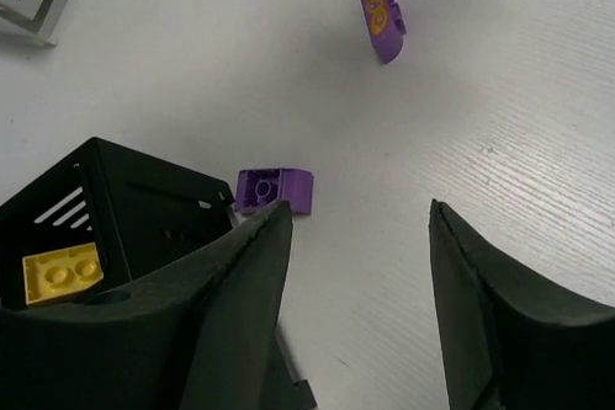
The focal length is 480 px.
**Question:** Looking at this image, would you say the gripper sits to the right of the yellow lego at (62,272)? Return a boolean.
**Answer:** True

**Question:** Does a forward move of 2 inches leave the gripper's fingertips short of the black container at (134,195)? Return a boolean.
**Answer:** True

**Question:** OK, so which way does the black container at (134,195) need to be slid to line up with the gripper, left or right in this view?
**Answer:** Right

**Question:** Up or down in the image: which way must the yellow lego at (62,272) move to reach the black container at (134,195)?
**Answer:** Up

